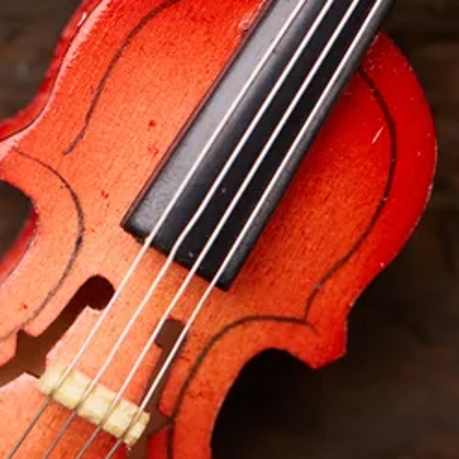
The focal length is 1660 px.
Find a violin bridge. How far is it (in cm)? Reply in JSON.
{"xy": [95, 404], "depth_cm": 17.7}
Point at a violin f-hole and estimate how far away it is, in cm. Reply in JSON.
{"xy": [24, 350], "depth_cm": 18.0}
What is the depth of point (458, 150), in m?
0.204
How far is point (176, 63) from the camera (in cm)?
18.2
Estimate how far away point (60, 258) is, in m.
0.180
